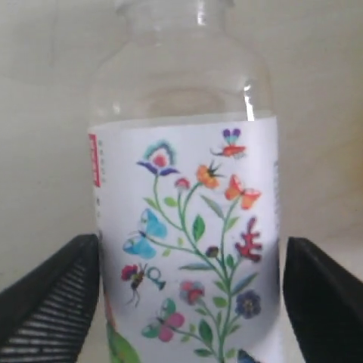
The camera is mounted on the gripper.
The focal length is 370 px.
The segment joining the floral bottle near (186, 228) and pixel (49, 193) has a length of 91 millimetres.
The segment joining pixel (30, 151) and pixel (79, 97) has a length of 33 millimetres.
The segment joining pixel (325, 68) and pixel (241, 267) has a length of 106 millimetres.
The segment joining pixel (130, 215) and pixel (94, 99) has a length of 77 millimetres.
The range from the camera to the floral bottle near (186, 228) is 110 millimetres.
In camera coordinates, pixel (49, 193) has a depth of 176 millimetres.
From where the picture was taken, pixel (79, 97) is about 168 millimetres away.
